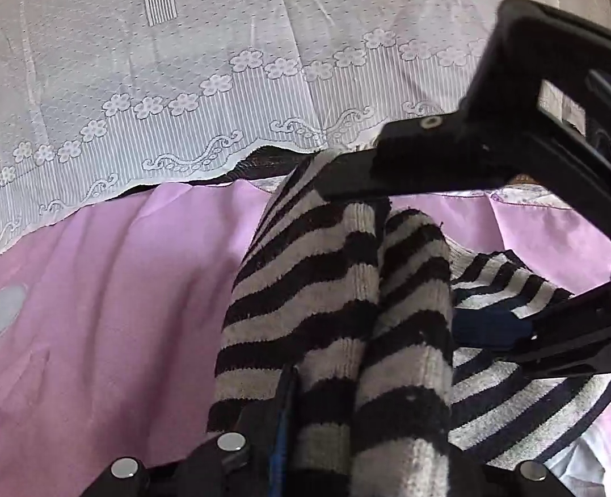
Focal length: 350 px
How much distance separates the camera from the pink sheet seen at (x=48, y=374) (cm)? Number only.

21

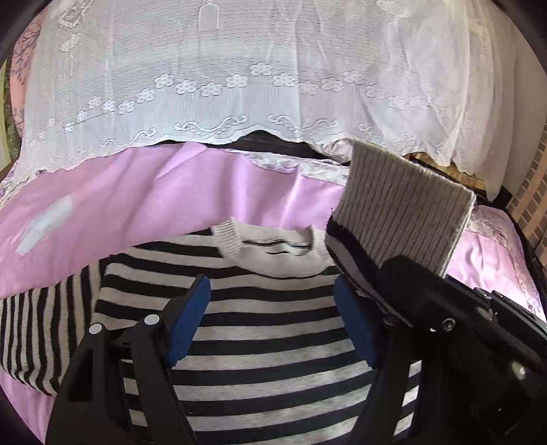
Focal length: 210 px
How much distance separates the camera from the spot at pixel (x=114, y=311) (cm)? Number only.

14

